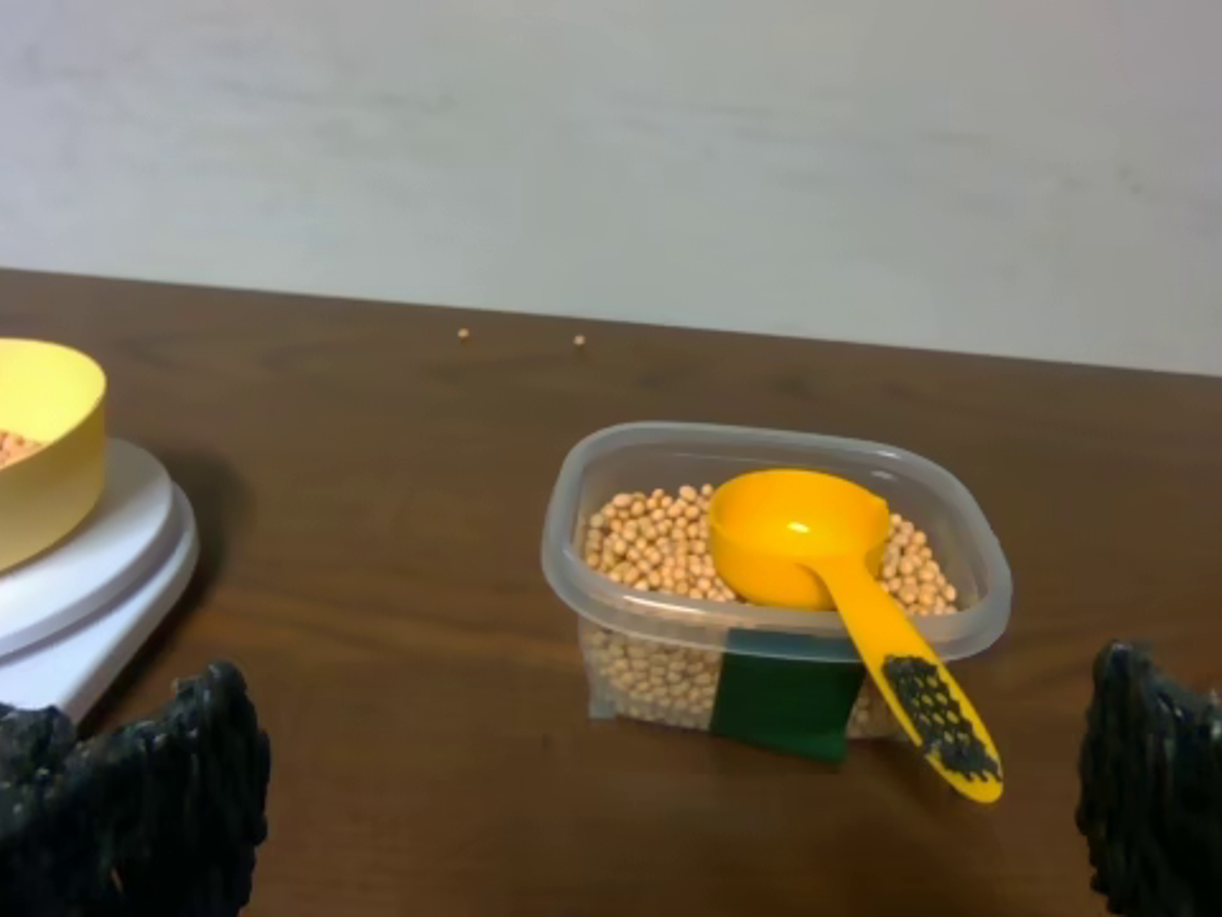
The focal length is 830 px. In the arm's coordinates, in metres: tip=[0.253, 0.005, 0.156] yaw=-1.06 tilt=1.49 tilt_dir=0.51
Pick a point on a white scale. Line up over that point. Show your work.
White scale: pixel (29, 638)
Spot straight below the gripper: below the image
Gap right in the image ≈ -0.202 m
Gap up in the image ≈ 0.140 m
Image right, in the arm's axes = (cos(yaw), sin(yaw)) = (cos(-1.06), sin(-1.06)) = (0.489, -0.872)
Image up, in the arm's axes = (-sin(yaw), cos(yaw)) = (0.872, 0.489)
Move = gap right · image right + gap up · image up = -0.202 · (0.489, -0.872) + 0.140 · (0.872, 0.489) = (0.023, 0.245) m
Goal = tip + move = (0.253, 0.005) + (0.023, 0.245) = (0.276, 0.250) m
Distance to move = √(0.023² + 0.245²) = 0.246 m
Lined up before the move (within 0.02 m)? 0.246 ≥ 0.02, so no
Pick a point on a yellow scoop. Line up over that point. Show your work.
Yellow scoop: pixel (798, 523)
Spot straight below the gripper: below the image
Gap right in the image ≈ 0.058 m
Gap up in the image ≈ 0.194 m
Image right, in the arm's axes = (cos(yaw), sin(yaw)) = (cos(-1.06), sin(-1.06)) = (0.489, -0.872)
Image up, in the arm's axes = (-sin(yaw), cos(yaw)) = (0.872, 0.489)
Move = gap right · image right + gap up · image up = 0.058 · (0.489, -0.872) + 0.194 · (0.872, 0.489) = (0.198, 0.044) m
Goal = tip + move = (0.253, 0.005) + (0.198, 0.044) = (0.451, 0.049) m
Distance to move = √(0.198² + 0.044²) = 0.203 m
Lined up before the move (within 0.02 m)? 0.203 ≥ 0.02, so no
